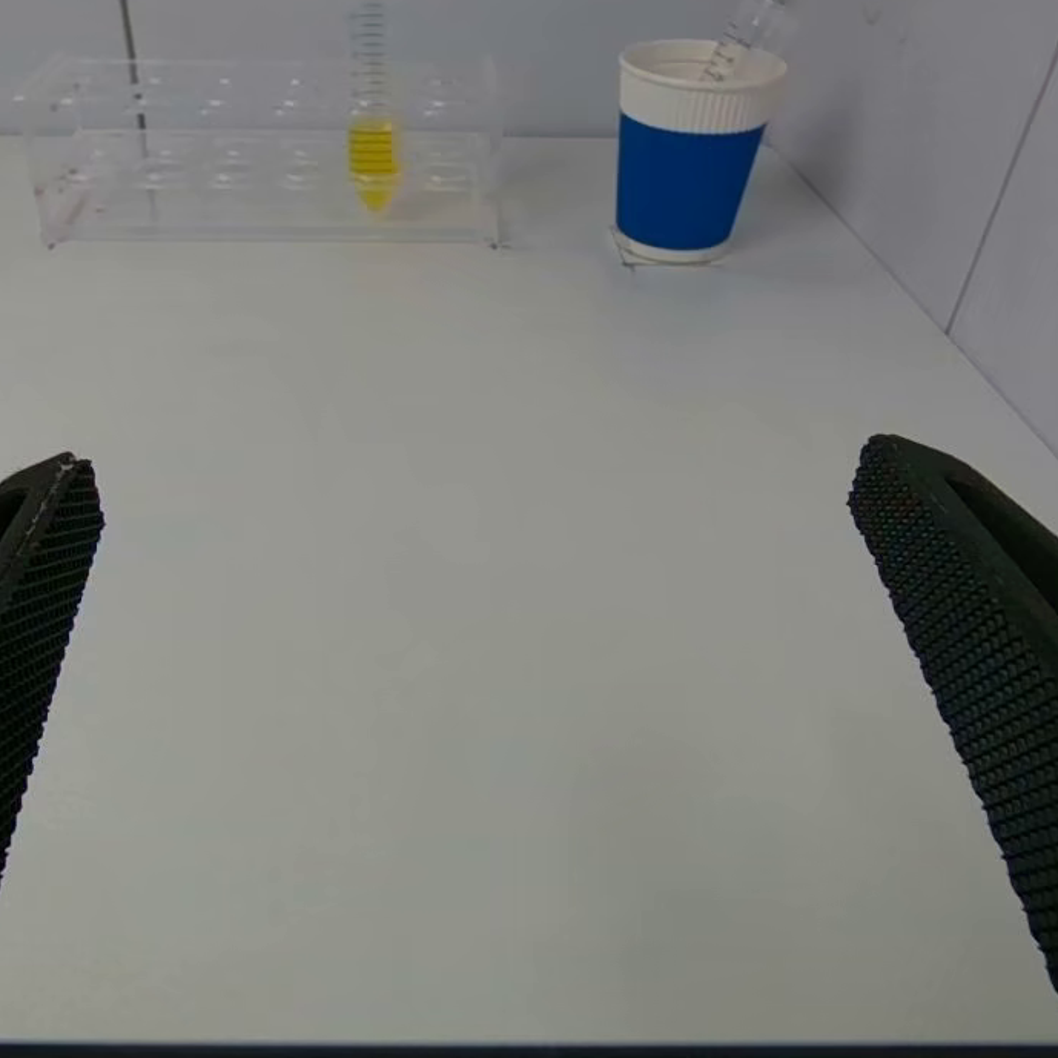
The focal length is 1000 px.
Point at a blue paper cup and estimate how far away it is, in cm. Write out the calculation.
Position in the image: (694, 119)
Endpoints: (696, 261), (704, 40)
Span in the image = sqrt((704 - 696)**2 + (261 - 40)**2) = 221 px
Actual span ~ 10.8 cm
Depth = focal length * actual span / span in the image = 1000 * 10.8 / 221 = 48.9 cm
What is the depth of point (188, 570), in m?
0.321
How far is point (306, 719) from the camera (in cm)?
27.4
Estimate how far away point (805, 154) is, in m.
0.598
